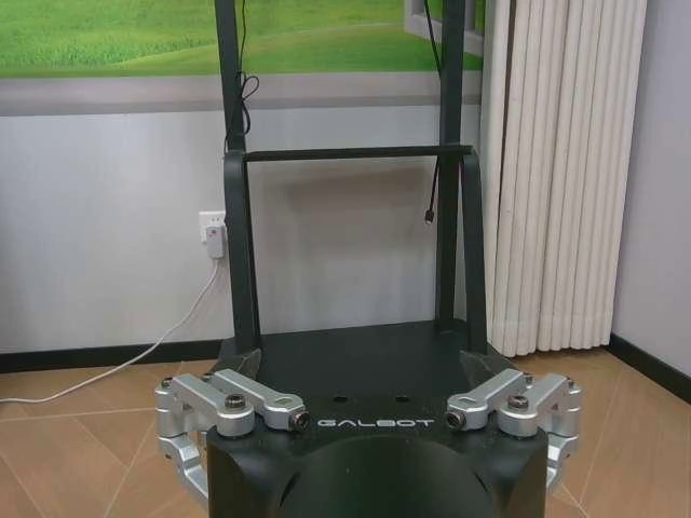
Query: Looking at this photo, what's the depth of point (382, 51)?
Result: 1060 mm
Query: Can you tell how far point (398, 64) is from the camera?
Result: 1073 mm
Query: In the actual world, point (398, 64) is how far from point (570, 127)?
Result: 451 mm
